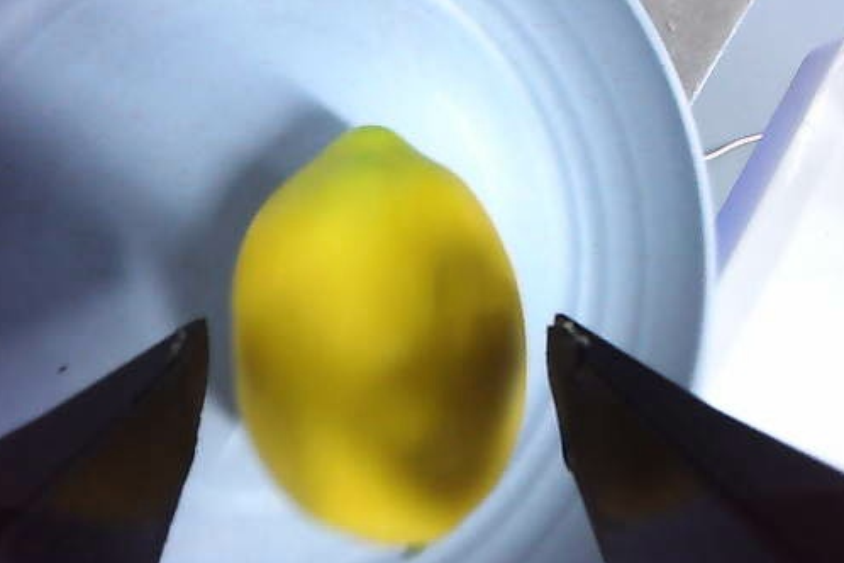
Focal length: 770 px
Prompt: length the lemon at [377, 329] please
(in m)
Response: 0.083m

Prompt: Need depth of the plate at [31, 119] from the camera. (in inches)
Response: 7.4in

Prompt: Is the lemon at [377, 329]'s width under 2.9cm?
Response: No

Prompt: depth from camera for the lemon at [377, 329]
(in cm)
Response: 13.4cm

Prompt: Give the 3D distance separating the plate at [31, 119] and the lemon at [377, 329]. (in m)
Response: 0.109m

